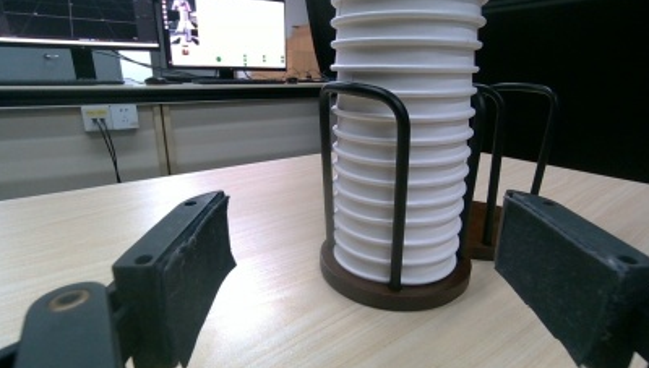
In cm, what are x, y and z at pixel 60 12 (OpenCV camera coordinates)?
(-103.5, -67.6, 139.2)

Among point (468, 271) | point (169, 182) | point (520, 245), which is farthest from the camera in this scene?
point (169, 182)

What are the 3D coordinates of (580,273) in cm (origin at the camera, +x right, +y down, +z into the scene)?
(5.2, 1.8, 7.0)

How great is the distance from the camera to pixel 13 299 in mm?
219

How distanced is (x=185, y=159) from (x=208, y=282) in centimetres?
148.4

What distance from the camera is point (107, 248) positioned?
28.1 cm

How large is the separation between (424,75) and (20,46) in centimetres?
176.4

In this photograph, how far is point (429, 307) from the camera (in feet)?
0.695

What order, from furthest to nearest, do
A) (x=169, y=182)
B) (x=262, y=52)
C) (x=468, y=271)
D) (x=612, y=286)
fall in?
(x=262, y=52) → (x=169, y=182) → (x=468, y=271) → (x=612, y=286)

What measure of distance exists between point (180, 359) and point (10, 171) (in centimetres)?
146.6

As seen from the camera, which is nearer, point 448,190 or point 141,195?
point 448,190

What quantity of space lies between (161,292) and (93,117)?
4.619ft

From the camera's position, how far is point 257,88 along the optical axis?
124.1 cm

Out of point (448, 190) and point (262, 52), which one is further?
point (262, 52)

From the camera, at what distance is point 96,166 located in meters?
1.285

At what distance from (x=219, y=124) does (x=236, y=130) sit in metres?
0.076

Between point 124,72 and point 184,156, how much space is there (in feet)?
2.241

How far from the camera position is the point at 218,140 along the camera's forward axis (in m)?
1.509

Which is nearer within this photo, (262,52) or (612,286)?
(612,286)

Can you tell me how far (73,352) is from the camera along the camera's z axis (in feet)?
0.161

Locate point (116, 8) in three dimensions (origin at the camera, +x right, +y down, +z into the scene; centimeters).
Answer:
(-87.8, -73.8, 148.9)

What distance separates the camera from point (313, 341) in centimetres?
18.8

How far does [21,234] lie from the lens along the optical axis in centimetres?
30.4
